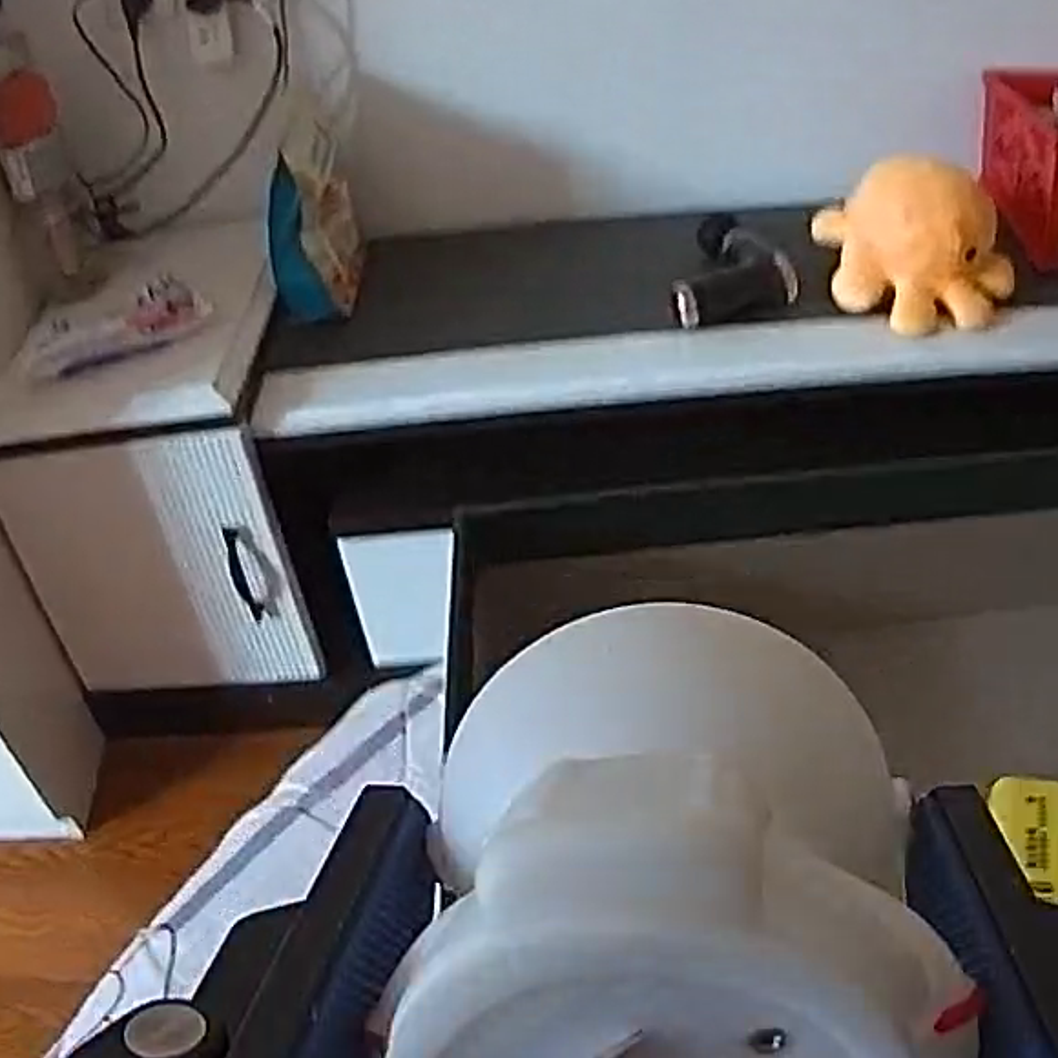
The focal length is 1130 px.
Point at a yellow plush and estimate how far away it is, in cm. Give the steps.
Pixel: (914, 230)
Endpoints: (887, 158), (933, 329)
Apparent span = sqrt((933 - 887)**2 + (329 - 158)**2) = 177 px
Physical span ~ 17.3 cm
Depth = focal length * physical span / apparent span = 1130 * 17.3 / 177 = 110.4 cm
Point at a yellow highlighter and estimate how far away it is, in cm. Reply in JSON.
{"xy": [1055, 816], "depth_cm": 24.3}
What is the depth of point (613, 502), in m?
0.277
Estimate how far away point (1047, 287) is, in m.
1.103
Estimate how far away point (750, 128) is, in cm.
123.3
